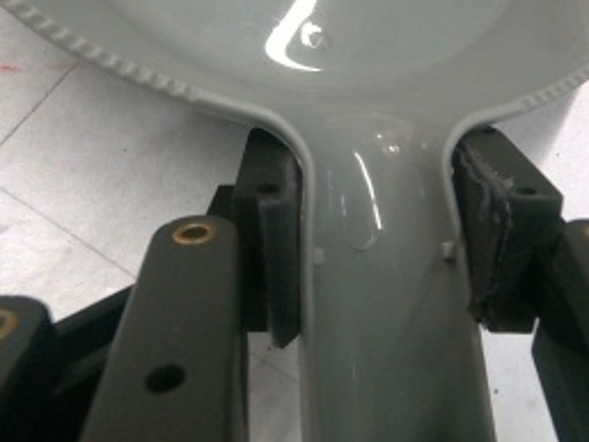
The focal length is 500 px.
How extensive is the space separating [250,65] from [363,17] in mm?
30

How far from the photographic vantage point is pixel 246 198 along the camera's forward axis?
0.08 m

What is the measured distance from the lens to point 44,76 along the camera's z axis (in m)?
0.11

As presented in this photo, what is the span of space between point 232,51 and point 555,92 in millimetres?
69

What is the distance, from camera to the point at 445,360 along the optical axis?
8.2 centimetres

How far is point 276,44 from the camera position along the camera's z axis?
113 mm

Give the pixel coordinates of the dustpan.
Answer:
(358, 35)

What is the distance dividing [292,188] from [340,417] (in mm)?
38

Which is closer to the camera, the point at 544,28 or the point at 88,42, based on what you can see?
the point at 88,42

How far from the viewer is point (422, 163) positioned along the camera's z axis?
0.308ft

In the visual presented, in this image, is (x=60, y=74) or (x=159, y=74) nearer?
(x=159, y=74)

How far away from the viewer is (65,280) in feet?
0.35

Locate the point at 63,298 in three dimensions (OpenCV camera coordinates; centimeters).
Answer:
(-4.7, 1.6, 10.7)

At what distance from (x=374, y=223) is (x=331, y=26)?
0.174ft

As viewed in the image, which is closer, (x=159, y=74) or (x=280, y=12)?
(x=159, y=74)

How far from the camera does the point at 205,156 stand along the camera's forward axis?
0.12 meters

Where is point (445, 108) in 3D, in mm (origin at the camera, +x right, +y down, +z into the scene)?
(32, -24, 103)

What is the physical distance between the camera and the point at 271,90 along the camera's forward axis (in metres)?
0.11
